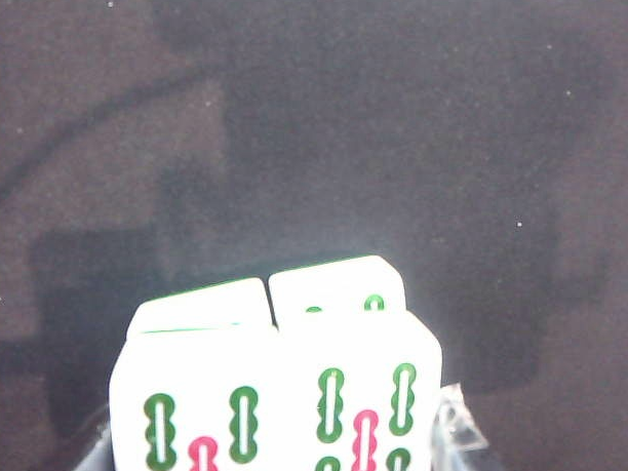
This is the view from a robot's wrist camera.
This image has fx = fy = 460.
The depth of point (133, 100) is 11.7 centimeters.
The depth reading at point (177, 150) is 12.1 centimeters.
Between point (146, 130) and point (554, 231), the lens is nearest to point (146, 130).
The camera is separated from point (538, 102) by 13.6 centimeters.
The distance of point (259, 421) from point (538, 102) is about 11.6 centimeters.
